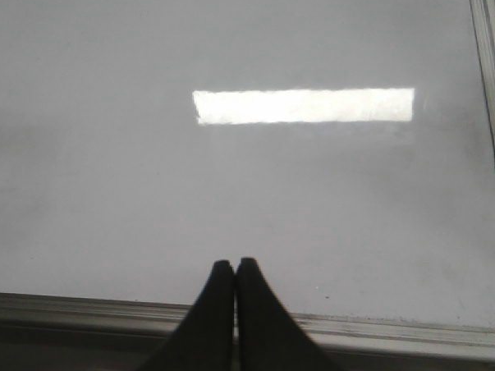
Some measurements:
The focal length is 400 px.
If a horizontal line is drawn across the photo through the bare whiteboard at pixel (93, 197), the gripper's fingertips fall below it.
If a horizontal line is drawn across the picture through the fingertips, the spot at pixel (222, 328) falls below it.
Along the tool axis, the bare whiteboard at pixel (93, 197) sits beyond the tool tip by 17.5 cm.
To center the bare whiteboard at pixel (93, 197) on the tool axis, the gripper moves 10.2 cm to the left and 4.5 cm down.
